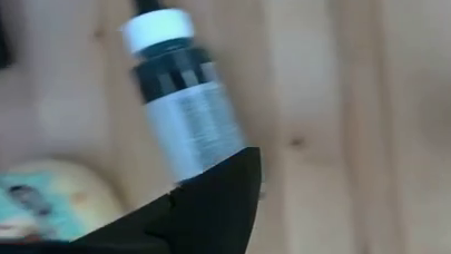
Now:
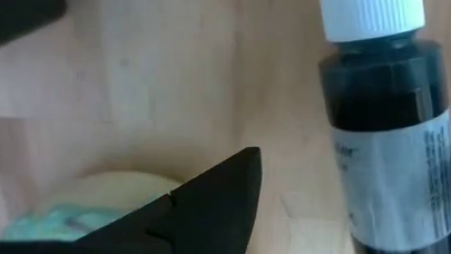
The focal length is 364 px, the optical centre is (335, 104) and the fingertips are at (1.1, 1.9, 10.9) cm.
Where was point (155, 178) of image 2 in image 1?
[78, 165]
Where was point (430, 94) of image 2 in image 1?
[194, 70]
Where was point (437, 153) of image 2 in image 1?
[204, 105]
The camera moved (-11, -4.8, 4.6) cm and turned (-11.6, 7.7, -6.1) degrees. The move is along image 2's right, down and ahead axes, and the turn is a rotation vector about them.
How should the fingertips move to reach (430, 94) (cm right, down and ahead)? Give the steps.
Match in image 1: (194, 70)
Lens distortion: small
Without the rotation = (194, 70) rotated by (11.6, -7.7, 6.1) degrees = (135, -31)
Disparity in x = 135 - 430 = -295 px
Pixels from centre = 135 - 335 = -200 px
Depth = (focal length × move right - pixels from centre × move ahead) / disparity = (364 × (-11) - (-200) × 4.6) / (-295) = (-4004 - (-920)) / (-295) = -3084 / (-295) = 10.5 cm
Right of the camera = (x - centre x) × depth / focal length = (430 - 335) × 10.5 / 364 = 2.7 cm
Down from the camera = (y - centre y) × depth / focal length = (94 - 104) × 10.5 / 364 = -0.3 cm
From the fingertips = (right, down, depth) - fingertips = (2.7, -0.3, 10.5) - (1.1, 1.9, 10.9) = (1.6, -2.2, -0.4) cm
If I closed now, would that point be between the fingertips? no
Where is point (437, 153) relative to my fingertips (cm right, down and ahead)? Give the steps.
Match in image 1: (204, 105)
Lens distortion: small
Without the rotation = (204, 105) rotated by (11.6, -7.7, 6.1) degrees = (146, 10)
Disparity in x = 146 - 437 = -291 px
Pixels from centre = 146 - 335 = -189 px
Depth = (focal length × move right - pixels from centre × move ahead) / disparity = (364 × (-11) - (-189) × 4.6) / (-291) = (-4004 - (-869.4)) / (-291) = -3134.6 / (-291) = 10.8 cm
Right of the camera = (x - centre x) × depth / focal length = (437 - 335) × 10.8 / 364 = 3.0 cm
Down from the camera = (y - centre y) × depth / focal length = (153 - 104) × 10.8 / 364 = 1.5 cm
From the fingertips = (right, down, depth) - fingertips = (3.0, 1.5, 10.8) - (1.1, 1.9, 10.9) = (1.9, -0.4, -0.1) cm
If I closed now, would that point be between the fingertips? yes
